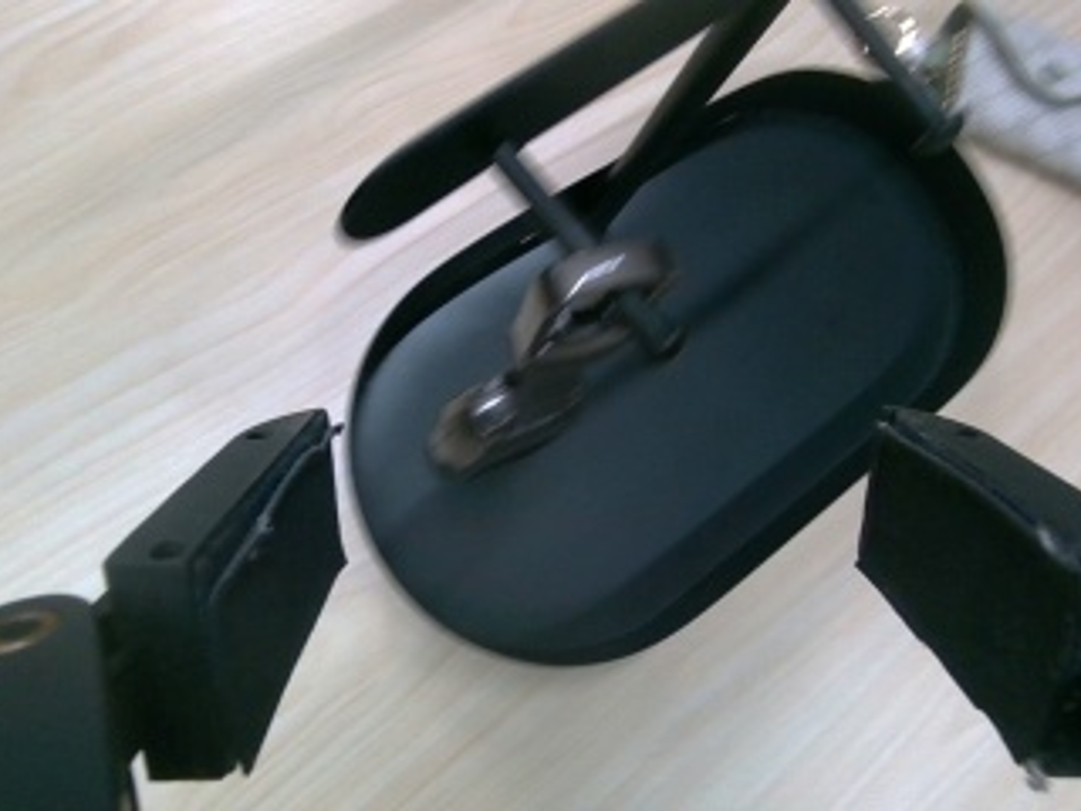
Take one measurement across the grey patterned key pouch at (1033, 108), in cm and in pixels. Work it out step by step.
Actual size ~ 5.7 cm
Edge pixels: (1013, 153), (1064, 43)
Size in pixels = sqrt((1064 - 1013)**2 + (153 - 43)**2) = 121 px
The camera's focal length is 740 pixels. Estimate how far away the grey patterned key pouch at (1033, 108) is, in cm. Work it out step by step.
Distance from the camera = focal length * actual size / size in pixels = 740 * 5.7 / 121 = 34.9 cm
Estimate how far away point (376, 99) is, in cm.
29.9
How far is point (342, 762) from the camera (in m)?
0.249
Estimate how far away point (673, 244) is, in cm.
30.9
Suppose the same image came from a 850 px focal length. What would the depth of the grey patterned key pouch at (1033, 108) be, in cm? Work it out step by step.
Distance from the camera = focal length * actual size / size in pixels = 850 * 5.7 / 121 = 40.0 cm
